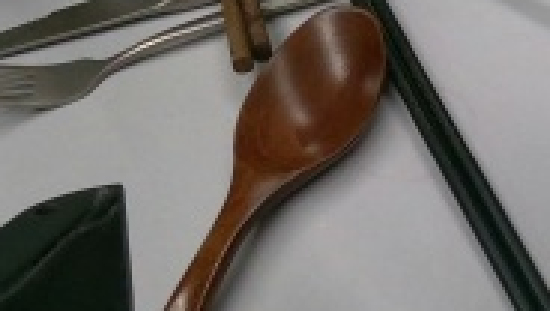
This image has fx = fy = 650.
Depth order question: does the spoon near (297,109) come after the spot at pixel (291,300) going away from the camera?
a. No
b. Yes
b
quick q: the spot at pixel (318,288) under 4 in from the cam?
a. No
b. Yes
a
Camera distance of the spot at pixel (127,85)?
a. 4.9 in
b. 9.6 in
b
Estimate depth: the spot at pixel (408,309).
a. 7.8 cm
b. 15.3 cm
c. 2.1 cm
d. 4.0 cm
b
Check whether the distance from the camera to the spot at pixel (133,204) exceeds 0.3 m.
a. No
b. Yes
a
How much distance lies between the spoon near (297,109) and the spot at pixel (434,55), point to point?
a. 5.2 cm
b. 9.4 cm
a
